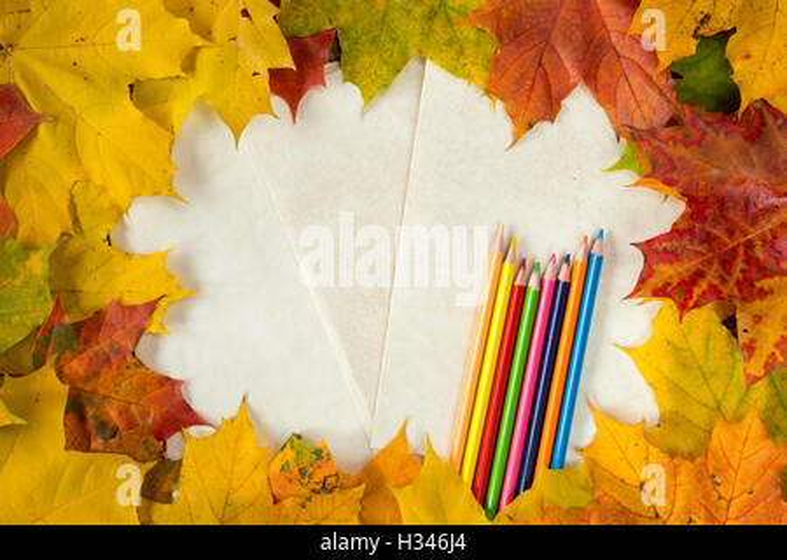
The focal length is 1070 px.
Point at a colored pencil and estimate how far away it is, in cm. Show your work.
Position in the image: (513, 392)
Edge pixels: (488, 517), (537, 263)
Size in the image = √((537 - 488)² + (517 - 263)²) = 259 px
Actual size ≈ 17.2 cm
Depth = focal length × actual size / size in the image = 1070 × 17.2 / 259 = 71.1 cm
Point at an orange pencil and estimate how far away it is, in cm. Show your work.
Position in the image: (562, 359)
Edge pixels: (534, 482), (586, 237)
Size in the image = √((586 - 534)² + (482 - 237)²) = 250 px
Actual size ≈ 16.7 cm
Depth = focal length × actual size / size in the image = 1070 × 16.7 / 250 = 71.5 cm
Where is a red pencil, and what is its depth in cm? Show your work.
Position in the image: (499, 387)
Edge pixels: (478, 501), (523, 259)
Size in the image = √((523 - 478)² + (501 - 259)²) = 246 px
Actual size ≈ 16.4 cm
Depth = focal length × actual size / size in the image = 1070 × 16.4 / 246 = 71.3 cm
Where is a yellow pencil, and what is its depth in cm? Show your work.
Position in the image: (488, 366)
Edge pixels: (466, 482), (515, 238)
Size in the image = √((515 - 466)² + (482 - 238)²) = 249 px
Actual size ≈ 16.6 cm
Depth = focal length × actual size / size in the image = 1070 × 16.6 / 249 = 71.3 cm
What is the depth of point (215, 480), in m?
0.69
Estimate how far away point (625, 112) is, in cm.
71.2
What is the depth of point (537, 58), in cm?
70.6
